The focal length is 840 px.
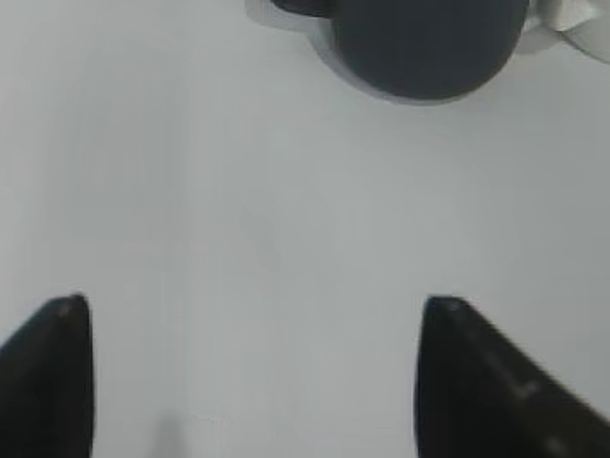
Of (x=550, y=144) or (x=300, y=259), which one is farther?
(x=550, y=144)

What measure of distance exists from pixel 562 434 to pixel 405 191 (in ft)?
0.912

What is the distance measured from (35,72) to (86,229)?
3.85 inches

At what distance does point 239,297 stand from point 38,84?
0.148 m

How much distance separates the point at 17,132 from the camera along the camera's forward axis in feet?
1.196

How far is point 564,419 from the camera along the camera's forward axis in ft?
0.295

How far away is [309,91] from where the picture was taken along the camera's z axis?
0.394 meters

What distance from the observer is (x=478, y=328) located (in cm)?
11.0

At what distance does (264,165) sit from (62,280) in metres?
0.099

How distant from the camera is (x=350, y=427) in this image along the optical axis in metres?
0.299

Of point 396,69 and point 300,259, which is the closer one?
point 300,259

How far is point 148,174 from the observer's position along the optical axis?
356 millimetres

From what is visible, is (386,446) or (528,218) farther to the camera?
(528,218)

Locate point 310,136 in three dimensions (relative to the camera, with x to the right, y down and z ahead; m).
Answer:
(0.003, -0.041, 0.377)

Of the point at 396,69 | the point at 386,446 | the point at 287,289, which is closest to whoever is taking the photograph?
the point at 386,446

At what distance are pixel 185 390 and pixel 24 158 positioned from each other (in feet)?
0.423

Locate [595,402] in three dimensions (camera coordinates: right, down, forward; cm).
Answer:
(10.0, 5.9, 31.3)

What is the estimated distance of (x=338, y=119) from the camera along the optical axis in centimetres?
38.5

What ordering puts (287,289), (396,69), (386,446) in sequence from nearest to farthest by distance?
(386,446), (287,289), (396,69)

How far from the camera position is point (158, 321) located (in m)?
0.315

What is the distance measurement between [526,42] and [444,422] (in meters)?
0.352

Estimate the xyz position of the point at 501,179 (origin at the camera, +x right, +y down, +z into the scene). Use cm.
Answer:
(8.4, -2.2, 37.1)

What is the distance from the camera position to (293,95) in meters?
0.392
